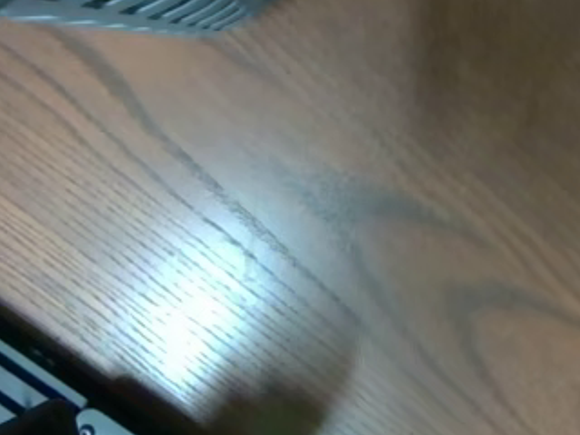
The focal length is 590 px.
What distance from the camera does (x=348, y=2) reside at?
0.315 meters

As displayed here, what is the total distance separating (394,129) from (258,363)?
15.8 centimetres

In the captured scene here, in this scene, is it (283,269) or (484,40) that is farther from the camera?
(283,269)

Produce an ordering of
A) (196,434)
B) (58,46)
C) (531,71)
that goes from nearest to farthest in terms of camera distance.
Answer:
(531,71) < (58,46) < (196,434)

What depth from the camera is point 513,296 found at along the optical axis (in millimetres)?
326

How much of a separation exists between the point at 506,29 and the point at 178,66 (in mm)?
179

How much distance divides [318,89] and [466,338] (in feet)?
0.543

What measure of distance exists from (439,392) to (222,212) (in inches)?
6.52

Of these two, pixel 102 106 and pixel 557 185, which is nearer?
pixel 557 185

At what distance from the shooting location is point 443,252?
32.8cm

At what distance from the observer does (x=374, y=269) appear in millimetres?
335

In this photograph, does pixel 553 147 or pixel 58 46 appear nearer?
pixel 553 147

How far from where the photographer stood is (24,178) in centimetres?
35.3

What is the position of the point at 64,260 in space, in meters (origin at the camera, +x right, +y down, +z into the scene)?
(-0.129, 0.025, 0.358)

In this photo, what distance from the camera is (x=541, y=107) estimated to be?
309 mm

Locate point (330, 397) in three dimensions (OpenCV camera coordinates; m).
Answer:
(0.025, 0.108, 0.350)

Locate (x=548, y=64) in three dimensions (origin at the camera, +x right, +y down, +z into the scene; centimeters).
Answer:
(14.0, -8.3, 30.5)

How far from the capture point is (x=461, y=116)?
316 millimetres

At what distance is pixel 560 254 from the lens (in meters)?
0.319

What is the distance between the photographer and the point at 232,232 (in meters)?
0.342

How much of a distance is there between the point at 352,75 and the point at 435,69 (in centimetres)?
4.5

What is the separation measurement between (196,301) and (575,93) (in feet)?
0.800

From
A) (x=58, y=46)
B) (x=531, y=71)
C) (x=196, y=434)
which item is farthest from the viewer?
(x=196, y=434)
